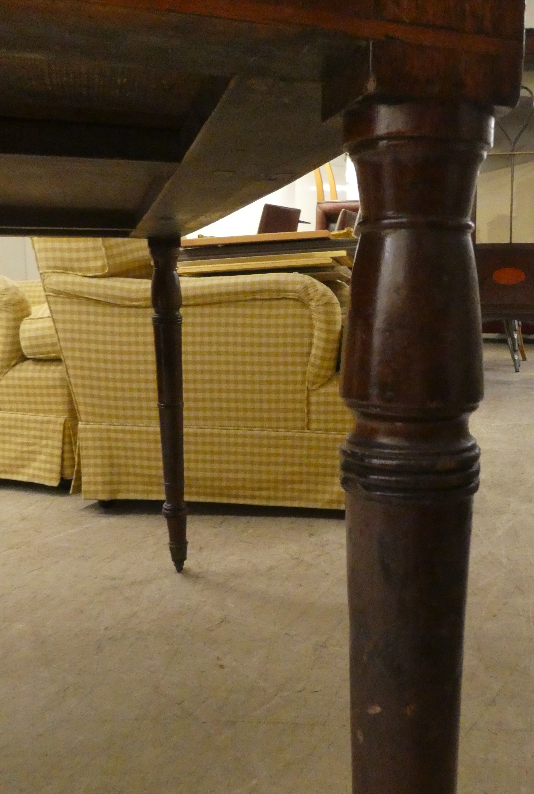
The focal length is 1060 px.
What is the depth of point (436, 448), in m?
1.27
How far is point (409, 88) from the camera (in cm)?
125.0
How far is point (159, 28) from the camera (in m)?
1.24
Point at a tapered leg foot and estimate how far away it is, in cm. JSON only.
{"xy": [170, 391], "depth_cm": 213.7}
